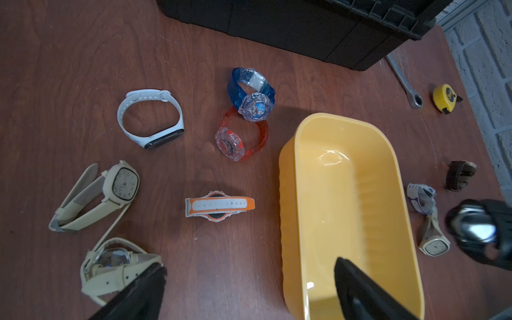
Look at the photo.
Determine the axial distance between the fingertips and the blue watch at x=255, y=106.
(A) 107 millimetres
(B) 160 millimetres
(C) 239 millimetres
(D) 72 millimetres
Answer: (B) 160 millimetres
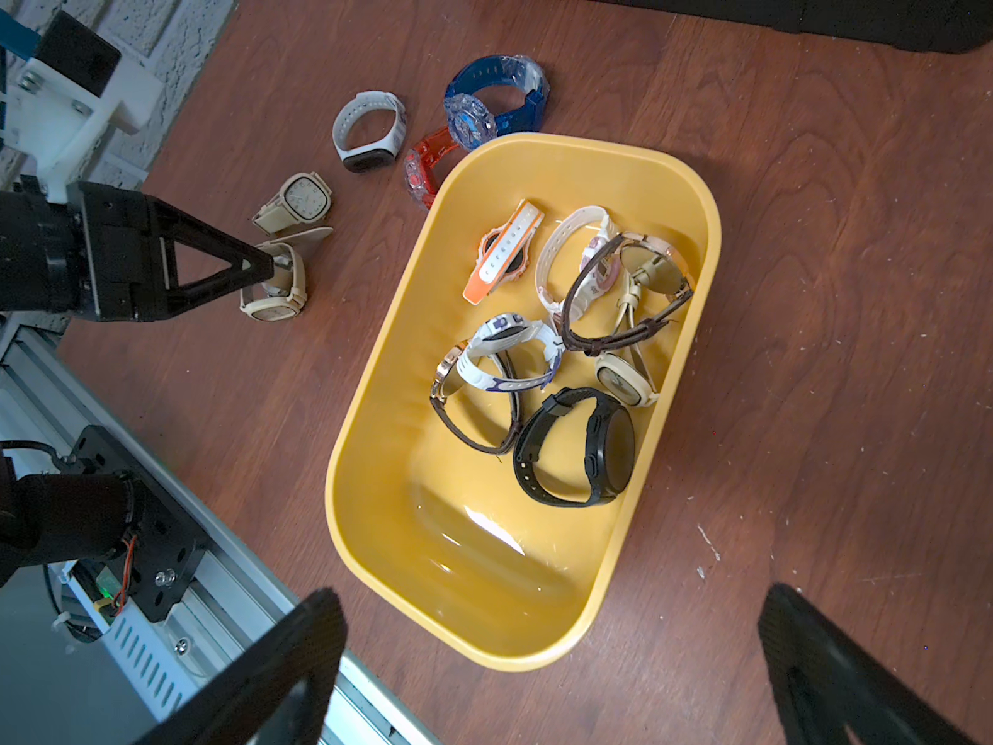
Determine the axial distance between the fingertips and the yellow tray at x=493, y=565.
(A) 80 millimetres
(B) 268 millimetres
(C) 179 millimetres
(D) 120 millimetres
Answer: (D) 120 millimetres
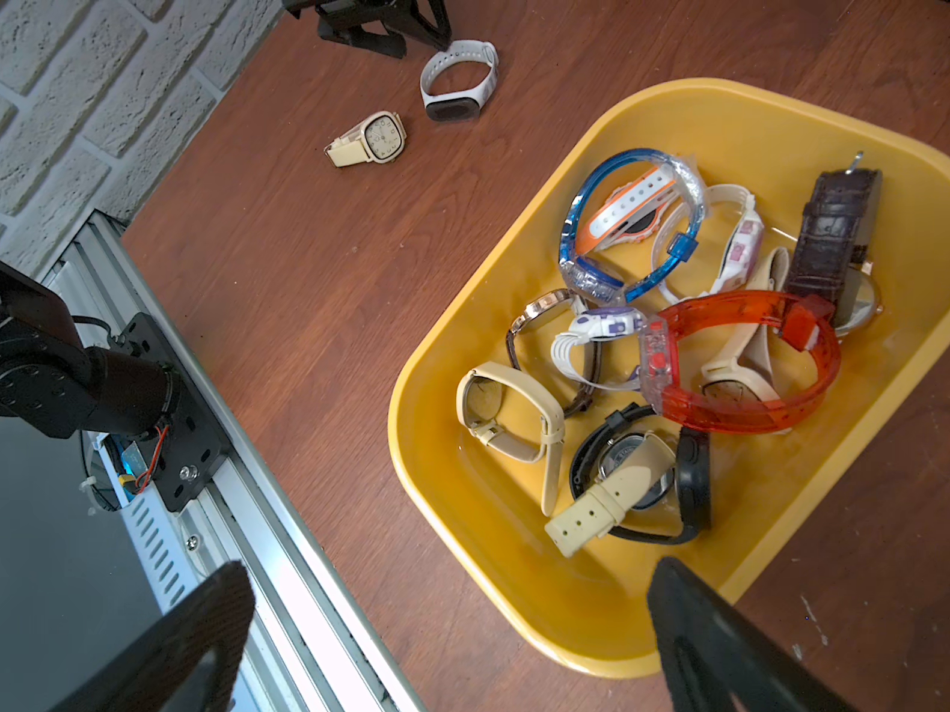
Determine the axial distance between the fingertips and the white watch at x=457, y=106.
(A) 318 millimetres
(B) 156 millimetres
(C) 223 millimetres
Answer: (A) 318 millimetres
